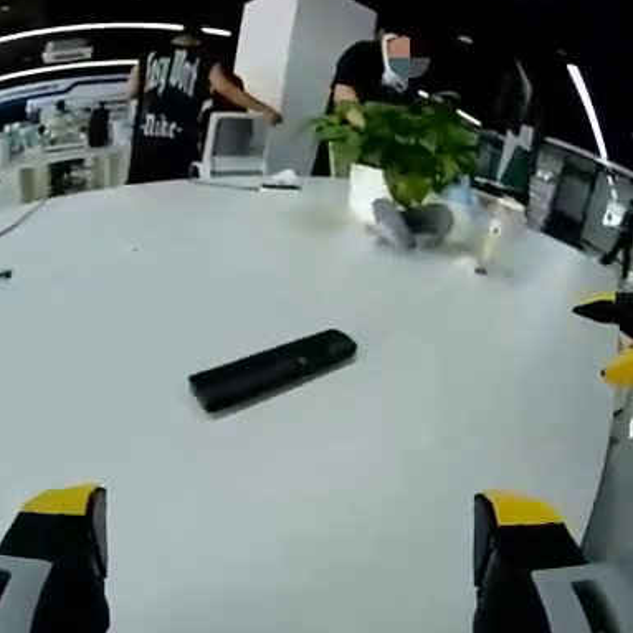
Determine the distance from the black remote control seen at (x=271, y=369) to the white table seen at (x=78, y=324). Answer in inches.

8.2 inches

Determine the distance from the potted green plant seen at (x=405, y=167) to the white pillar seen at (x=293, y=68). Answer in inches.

104.2 inches

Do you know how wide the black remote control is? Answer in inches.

1.5 inches

